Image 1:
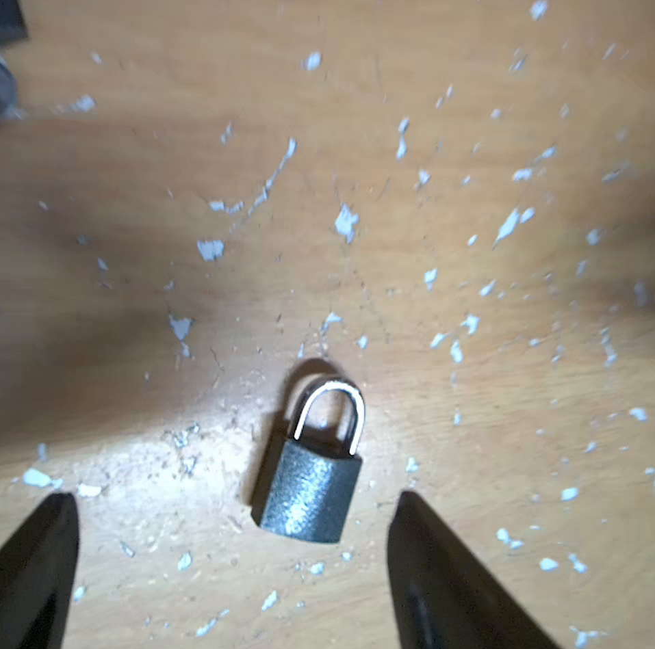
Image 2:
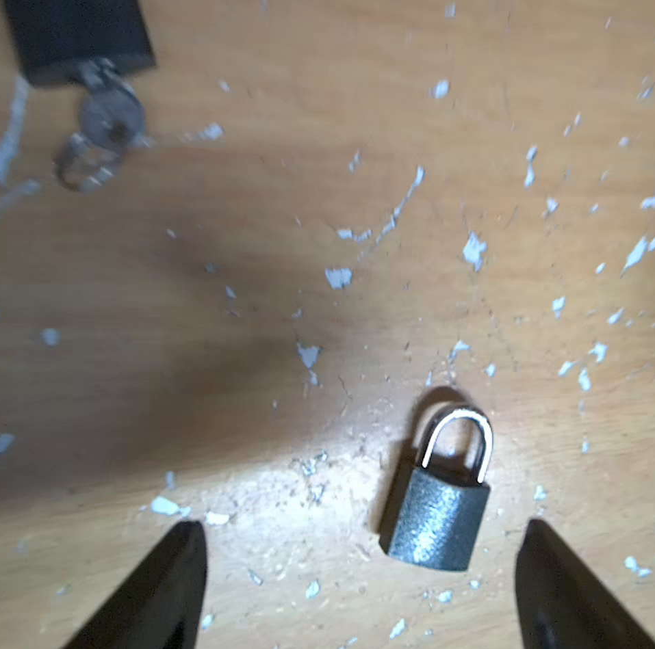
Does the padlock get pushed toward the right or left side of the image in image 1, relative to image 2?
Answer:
left
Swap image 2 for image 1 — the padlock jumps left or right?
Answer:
left
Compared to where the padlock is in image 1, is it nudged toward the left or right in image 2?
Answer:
right
